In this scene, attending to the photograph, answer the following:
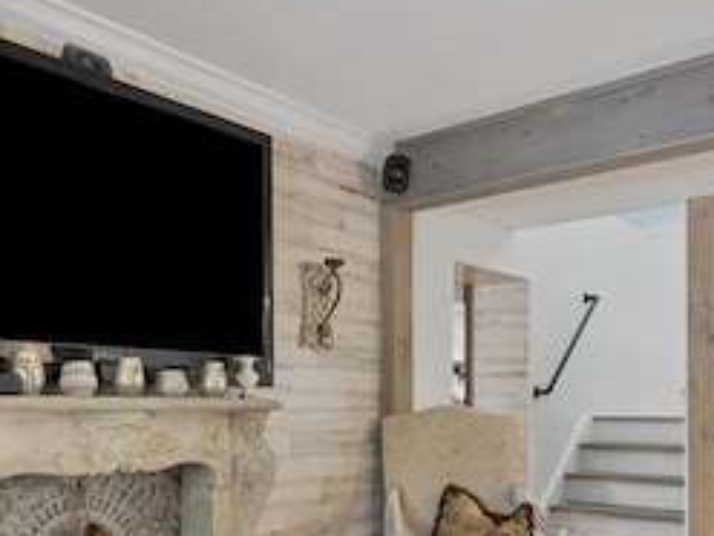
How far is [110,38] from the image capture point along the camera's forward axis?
282 centimetres

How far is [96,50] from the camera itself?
110 inches

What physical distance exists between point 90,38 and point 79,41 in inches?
1.7

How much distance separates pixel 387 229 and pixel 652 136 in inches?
50.0

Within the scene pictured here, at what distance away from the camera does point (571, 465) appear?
5729mm

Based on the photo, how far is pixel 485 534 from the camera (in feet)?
10.9

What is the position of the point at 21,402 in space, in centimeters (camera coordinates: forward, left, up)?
(210, 93, -38)

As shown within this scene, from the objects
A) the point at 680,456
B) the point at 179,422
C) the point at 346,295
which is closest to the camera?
the point at 179,422

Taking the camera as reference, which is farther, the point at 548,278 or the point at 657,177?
the point at 548,278

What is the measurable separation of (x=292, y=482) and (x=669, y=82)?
7.11 ft

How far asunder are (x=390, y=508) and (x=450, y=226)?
1.72 m

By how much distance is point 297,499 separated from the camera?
334 centimetres

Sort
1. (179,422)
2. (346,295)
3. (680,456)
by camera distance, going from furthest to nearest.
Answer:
(680,456) → (346,295) → (179,422)

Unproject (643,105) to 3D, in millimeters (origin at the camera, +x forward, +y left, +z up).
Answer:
(3326, -1093, 592)

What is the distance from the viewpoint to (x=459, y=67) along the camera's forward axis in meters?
3.22

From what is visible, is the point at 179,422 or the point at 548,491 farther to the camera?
the point at 548,491

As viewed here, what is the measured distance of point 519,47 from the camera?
306cm

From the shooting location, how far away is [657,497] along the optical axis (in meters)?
5.05

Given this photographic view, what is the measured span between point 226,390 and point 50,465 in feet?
2.71

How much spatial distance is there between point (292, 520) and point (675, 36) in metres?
2.33

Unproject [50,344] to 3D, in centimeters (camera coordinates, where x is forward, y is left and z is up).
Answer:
(232, 93, -24)

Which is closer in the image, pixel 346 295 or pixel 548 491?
pixel 346 295

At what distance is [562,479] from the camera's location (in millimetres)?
5595
